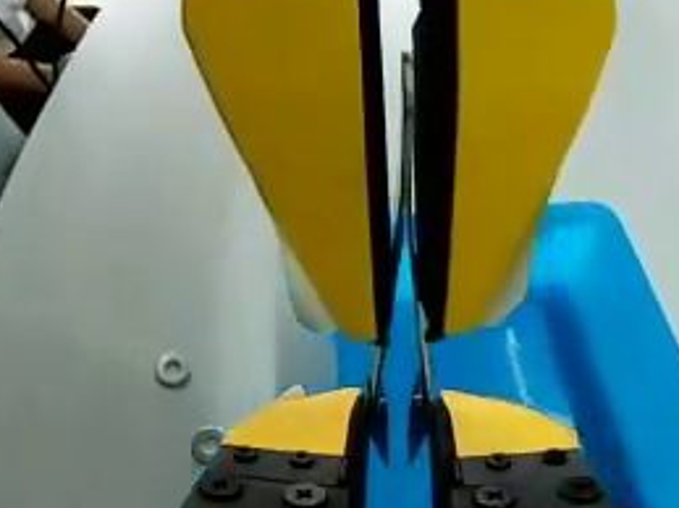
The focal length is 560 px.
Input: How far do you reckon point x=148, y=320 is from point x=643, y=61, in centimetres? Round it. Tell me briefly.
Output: distance from point x=148, y=320 to point x=643, y=61 is roughly 41 centimetres
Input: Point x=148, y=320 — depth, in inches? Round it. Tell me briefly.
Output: From the lens, point x=148, y=320 is about 10 inches away.
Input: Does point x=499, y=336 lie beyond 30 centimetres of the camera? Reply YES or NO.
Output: NO
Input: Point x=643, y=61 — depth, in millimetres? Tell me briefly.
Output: From the viewpoint of this photo, point x=643, y=61 is 385 millimetres away.
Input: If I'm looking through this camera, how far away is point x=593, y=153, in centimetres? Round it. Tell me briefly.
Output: From the lens, point x=593, y=153 is about 31 centimetres away.
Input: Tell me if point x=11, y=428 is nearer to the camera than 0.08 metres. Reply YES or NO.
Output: NO
